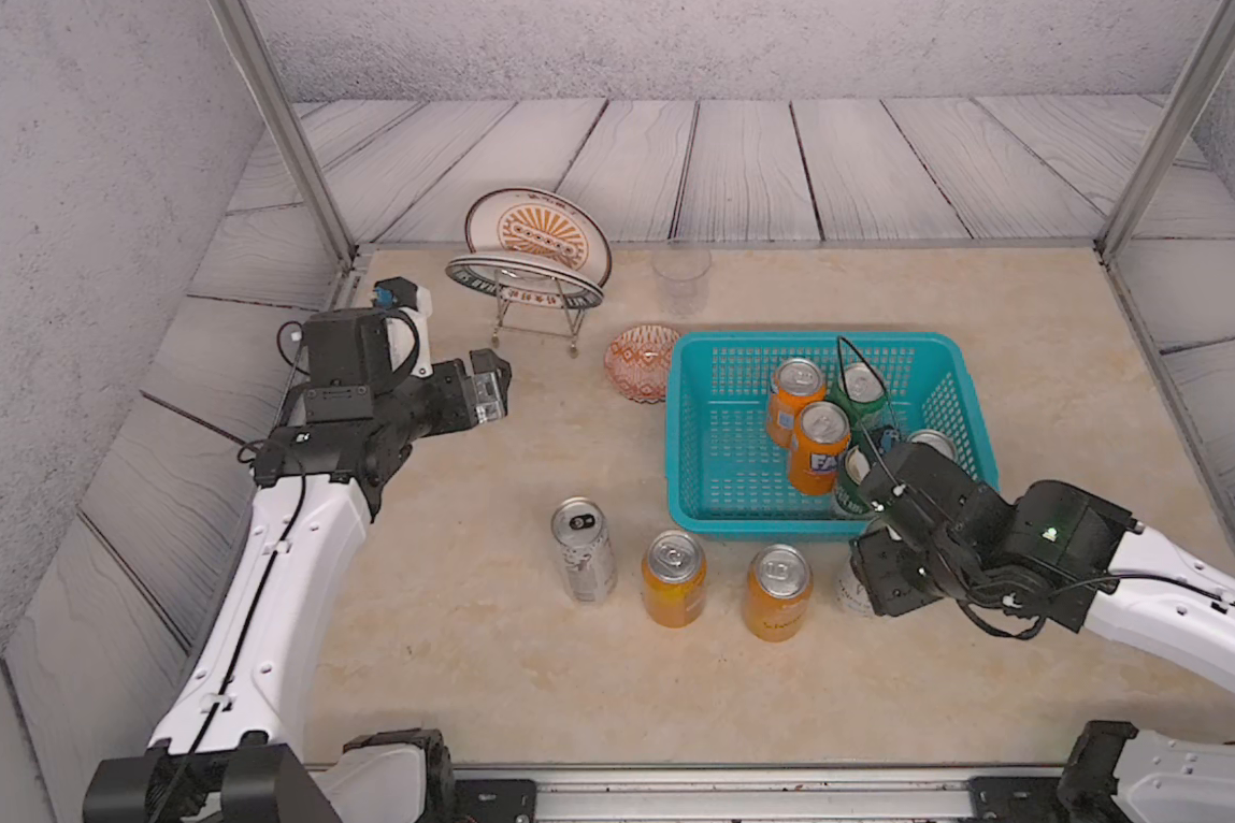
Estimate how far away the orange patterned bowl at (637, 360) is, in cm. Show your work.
Edges: (630, 398), (644, 321)
Actual size ~ 10.3 cm
Size in the image = sqrt((644 - 630)**2 + (398 - 321)**2) = 78 px
Focal length ~ 810 px
Distance = focal length * actual size / size in the image = 810 * 10.3 / 78 = 107.0 cm
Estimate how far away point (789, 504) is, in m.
0.97
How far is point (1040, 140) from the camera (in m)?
1.13
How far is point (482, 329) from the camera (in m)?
1.13
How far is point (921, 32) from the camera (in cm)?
100.4
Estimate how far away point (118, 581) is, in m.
0.78
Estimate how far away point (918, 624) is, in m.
0.87
